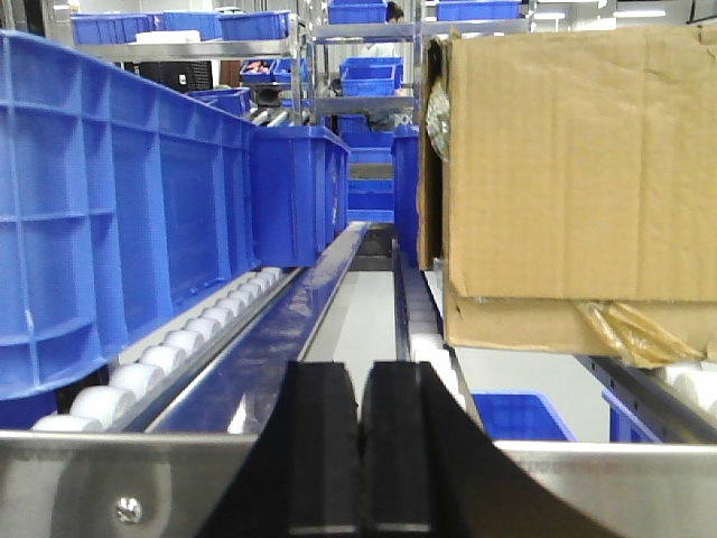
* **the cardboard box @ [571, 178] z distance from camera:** 34 centimeters
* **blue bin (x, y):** [113, 202]
